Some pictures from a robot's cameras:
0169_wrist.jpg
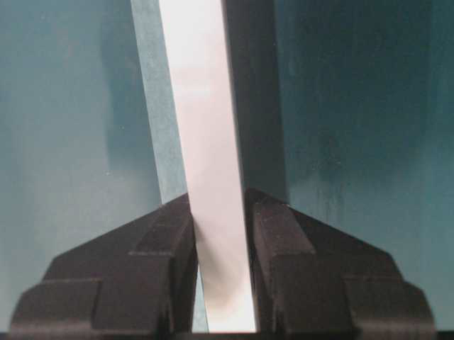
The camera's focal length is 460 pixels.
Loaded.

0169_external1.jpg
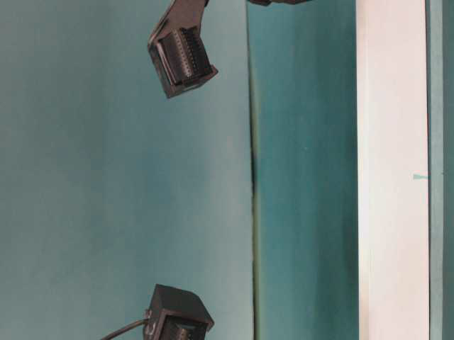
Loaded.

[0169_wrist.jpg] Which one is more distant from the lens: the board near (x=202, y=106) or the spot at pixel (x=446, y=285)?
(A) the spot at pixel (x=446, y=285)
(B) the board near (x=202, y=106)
(A) the spot at pixel (x=446, y=285)

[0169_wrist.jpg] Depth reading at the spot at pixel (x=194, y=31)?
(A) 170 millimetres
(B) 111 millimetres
(B) 111 millimetres

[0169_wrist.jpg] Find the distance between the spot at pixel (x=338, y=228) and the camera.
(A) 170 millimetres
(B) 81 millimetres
(A) 170 millimetres

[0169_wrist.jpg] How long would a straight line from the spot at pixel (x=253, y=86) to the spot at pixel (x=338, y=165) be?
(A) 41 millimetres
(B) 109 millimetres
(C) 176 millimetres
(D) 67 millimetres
(A) 41 millimetres

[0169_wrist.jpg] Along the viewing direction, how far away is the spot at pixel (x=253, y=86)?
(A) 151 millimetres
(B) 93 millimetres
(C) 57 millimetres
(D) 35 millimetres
(A) 151 millimetres

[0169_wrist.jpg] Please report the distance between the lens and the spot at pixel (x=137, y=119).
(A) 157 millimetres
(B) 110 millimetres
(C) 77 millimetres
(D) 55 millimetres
(A) 157 millimetres

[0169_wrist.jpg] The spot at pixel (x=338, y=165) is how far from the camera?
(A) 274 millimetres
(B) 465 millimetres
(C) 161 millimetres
(C) 161 millimetres

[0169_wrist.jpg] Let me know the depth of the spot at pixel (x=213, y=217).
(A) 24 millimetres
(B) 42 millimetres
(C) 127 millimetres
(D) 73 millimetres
(C) 127 millimetres

